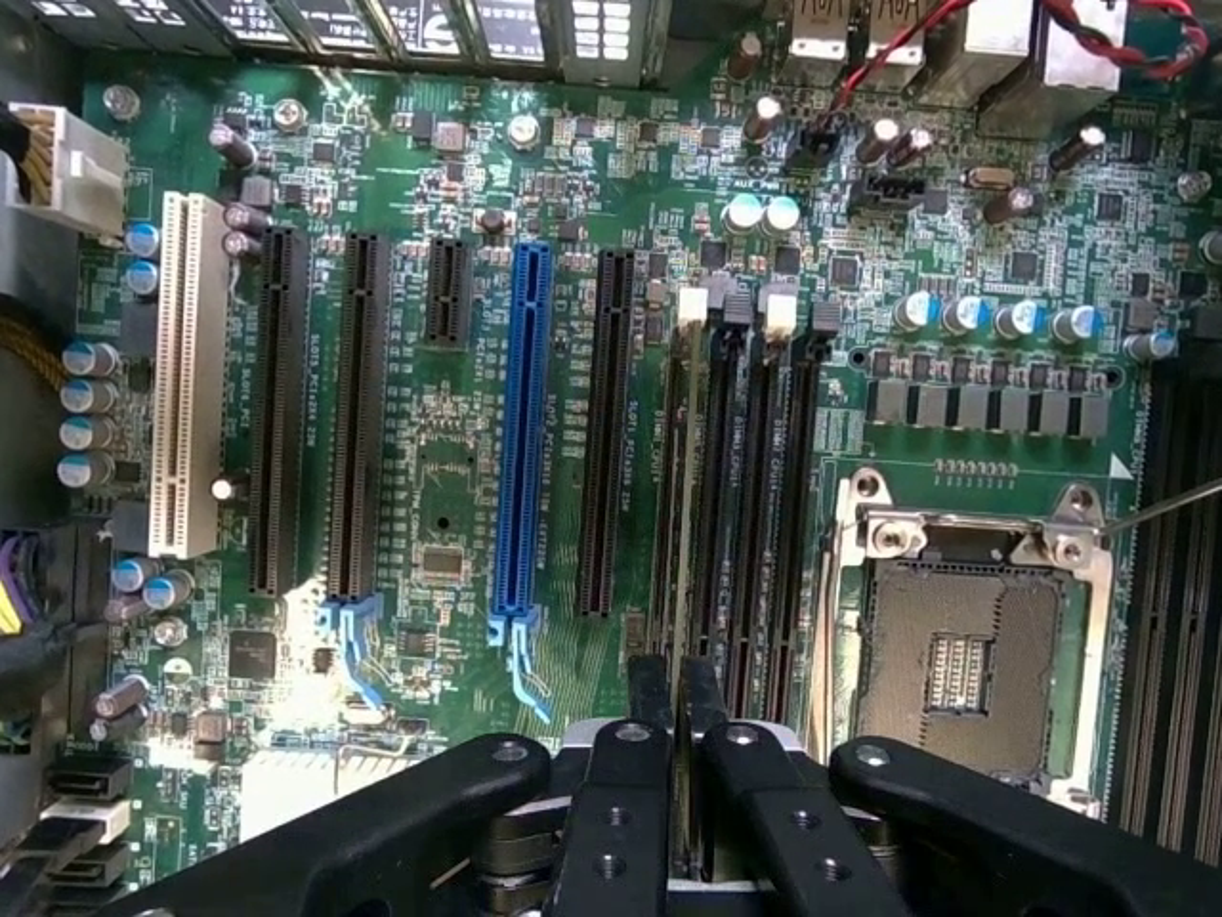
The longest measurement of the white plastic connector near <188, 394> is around 8.4 cm.
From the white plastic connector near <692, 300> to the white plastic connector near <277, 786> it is 15.6 cm.
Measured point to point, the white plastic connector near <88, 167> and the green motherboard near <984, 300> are 21.1 cm apart.
